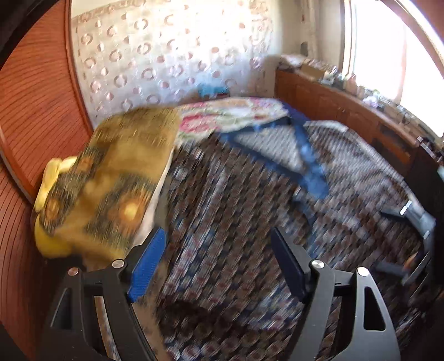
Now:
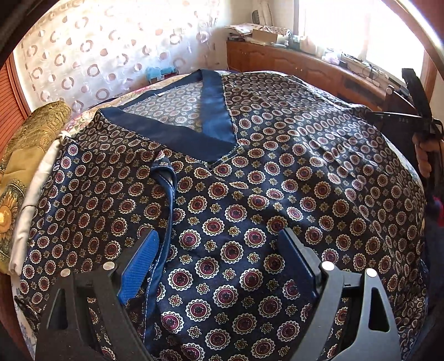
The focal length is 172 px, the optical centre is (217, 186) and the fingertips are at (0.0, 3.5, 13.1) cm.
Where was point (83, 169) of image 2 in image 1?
[224, 186]
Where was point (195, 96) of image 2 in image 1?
[293, 143]
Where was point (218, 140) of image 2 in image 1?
[319, 187]
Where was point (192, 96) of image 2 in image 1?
[290, 142]
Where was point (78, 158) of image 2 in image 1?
[213, 174]
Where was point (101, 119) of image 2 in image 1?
[220, 141]
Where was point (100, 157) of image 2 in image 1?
[238, 179]
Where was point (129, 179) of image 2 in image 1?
[273, 203]
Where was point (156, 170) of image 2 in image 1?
[296, 201]
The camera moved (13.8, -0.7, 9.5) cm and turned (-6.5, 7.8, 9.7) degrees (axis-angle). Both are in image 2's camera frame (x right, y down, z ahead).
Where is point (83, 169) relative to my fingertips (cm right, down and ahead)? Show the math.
Match in image 1: (224, 186)
Lens distortion: too large to triangulate
Estimated depth: about 16.5 cm
Right of the camera: about -16.6 cm
Down from the camera: about -2.1 cm
Offset = (right, down, depth) - fingertips = (-16.6, -2.1, 16.5) - (0.0, 3.5, 13.1) = (-16.6, -5.6, 3.4) cm
Is that point where the fingertips would close? no
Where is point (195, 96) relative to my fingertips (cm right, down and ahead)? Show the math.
Match in image 1: (293, 143)
Lens distortion: too large to triangulate
Estimated depth: about 25.9 cm
Right of the camera: about -3.6 cm
Down from the camera: about -15.1 cm
Offset = (right, down, depth) - fingertips = (-3.6, -15.1, 25.9) - (0.0, 3.5, 13.1) = (-3.6, -18.6, 12.8) cm
Is that point where the fingertips would close? no
